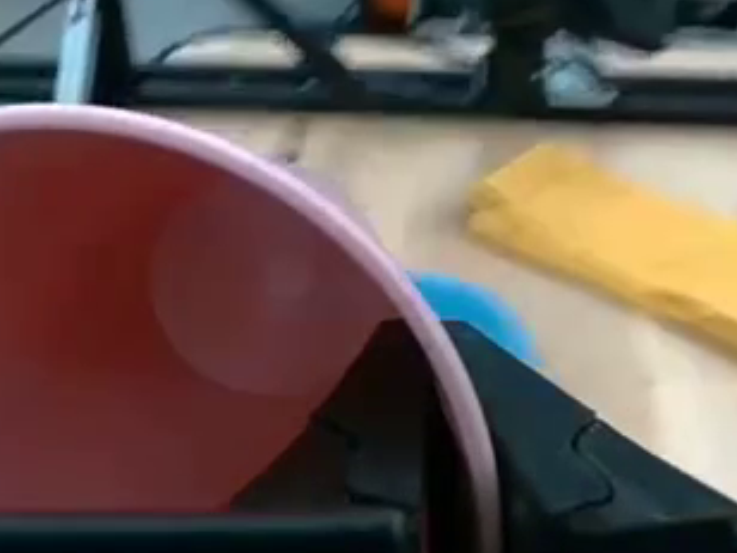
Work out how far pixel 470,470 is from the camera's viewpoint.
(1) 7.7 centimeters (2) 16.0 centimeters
(1)

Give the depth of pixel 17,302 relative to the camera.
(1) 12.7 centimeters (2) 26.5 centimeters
(1)

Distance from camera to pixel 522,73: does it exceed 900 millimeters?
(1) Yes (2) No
(2)

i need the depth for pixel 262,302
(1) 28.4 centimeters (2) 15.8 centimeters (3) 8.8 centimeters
(2)

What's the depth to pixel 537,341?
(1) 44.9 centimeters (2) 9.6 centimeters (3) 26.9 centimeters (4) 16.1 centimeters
(1)

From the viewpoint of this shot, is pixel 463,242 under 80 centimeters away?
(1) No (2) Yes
(2)

